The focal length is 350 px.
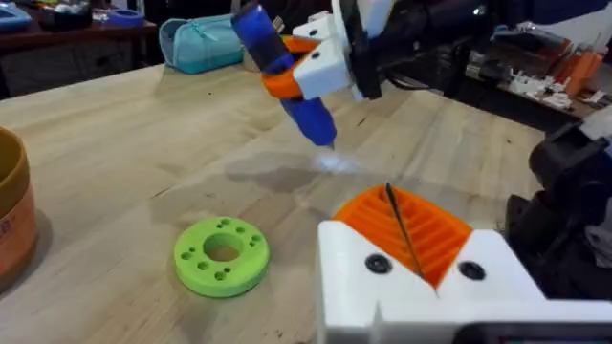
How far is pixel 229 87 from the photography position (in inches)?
26.78

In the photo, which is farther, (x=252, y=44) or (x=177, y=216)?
(x=177, y=216)

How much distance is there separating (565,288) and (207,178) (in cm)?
41.6

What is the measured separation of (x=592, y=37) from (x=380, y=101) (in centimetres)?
126.2

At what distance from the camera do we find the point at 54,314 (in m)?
0.264

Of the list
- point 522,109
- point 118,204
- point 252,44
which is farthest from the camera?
point 522,109

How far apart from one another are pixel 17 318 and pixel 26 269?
0.158ft

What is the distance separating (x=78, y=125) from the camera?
475 millimetres

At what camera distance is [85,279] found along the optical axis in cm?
29.3

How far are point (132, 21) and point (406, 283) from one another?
133.5 centimetres

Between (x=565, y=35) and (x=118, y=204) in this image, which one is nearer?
(x=118, y=204)

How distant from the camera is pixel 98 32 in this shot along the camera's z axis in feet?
3.400

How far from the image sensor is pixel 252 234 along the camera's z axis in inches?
13.63

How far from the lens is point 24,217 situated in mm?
270

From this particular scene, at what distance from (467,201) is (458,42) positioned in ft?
0.851

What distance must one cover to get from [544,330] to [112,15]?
4.537 feet

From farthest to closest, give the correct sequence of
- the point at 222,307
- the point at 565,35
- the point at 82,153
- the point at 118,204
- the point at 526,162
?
1. the point at 565,35
2. the point at 526,162
3. the point at 82,153
4. the point at 118,204
5. the point at 222,307

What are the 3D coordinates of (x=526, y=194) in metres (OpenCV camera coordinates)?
(0.358, 0.030, 0.558)

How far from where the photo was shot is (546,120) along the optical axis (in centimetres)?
122.2

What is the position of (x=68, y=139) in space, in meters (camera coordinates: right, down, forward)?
(-0.300, -0.045, 0.445)

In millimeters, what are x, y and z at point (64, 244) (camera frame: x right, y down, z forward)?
(-218, 63, 317)

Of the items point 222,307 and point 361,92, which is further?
point 361,92

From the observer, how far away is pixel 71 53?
7.293 feet
